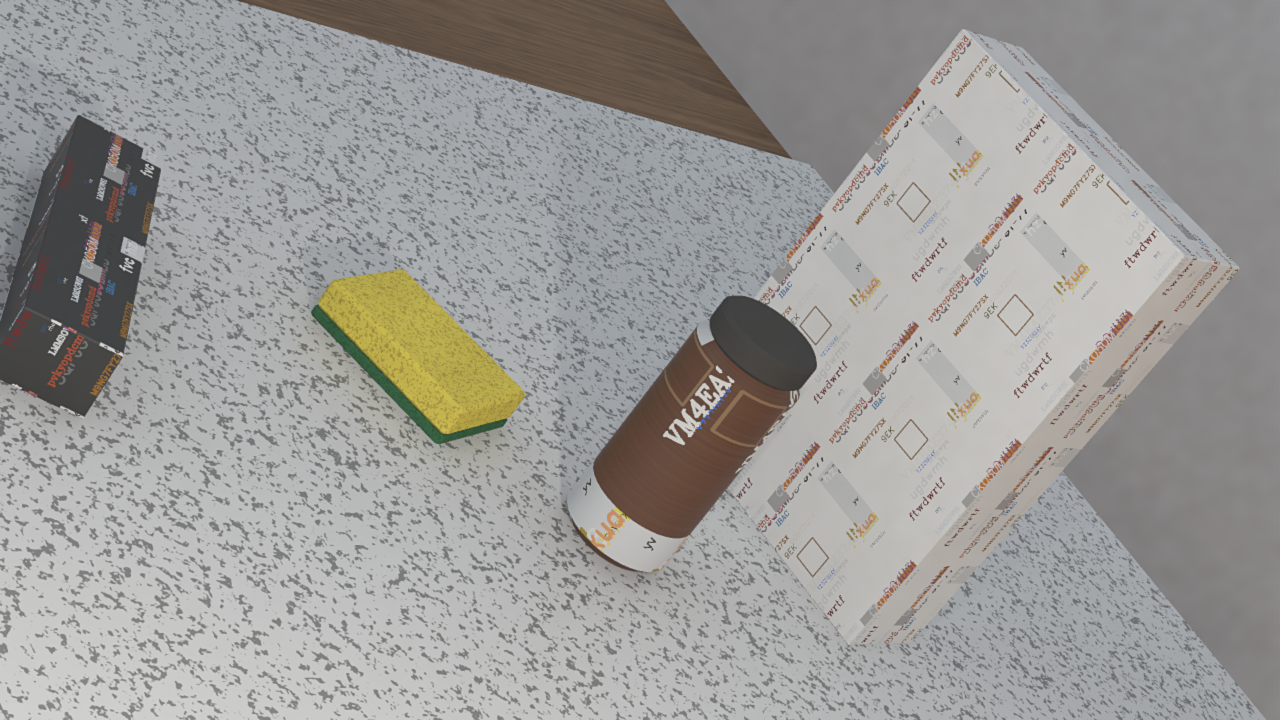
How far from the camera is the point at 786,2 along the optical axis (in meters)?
4.433

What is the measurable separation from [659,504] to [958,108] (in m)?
0.270

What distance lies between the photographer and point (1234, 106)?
375.0 centimetres

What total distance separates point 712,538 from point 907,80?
300.8cm

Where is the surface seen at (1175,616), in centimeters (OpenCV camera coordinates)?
(35.4, 16.9, 159.1)

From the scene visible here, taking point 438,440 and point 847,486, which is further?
point 847,486

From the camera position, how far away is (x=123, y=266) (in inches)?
42.30

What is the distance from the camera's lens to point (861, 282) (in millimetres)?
1297

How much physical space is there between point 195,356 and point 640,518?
23.1 cm

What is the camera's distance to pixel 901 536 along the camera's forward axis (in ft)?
4.165

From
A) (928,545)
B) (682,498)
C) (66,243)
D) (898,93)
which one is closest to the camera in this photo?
(66,243)

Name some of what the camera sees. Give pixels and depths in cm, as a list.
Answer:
- sponge (418, 354): 120.3 cm

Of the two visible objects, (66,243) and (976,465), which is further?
(976,465)

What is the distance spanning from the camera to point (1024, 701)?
1360 mm

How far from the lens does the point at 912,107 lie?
128.4 cm

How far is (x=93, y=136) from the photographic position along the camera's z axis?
1150 mm

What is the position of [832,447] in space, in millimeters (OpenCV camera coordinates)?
(104, 47, 1302)

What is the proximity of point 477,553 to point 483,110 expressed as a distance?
1.627 ft
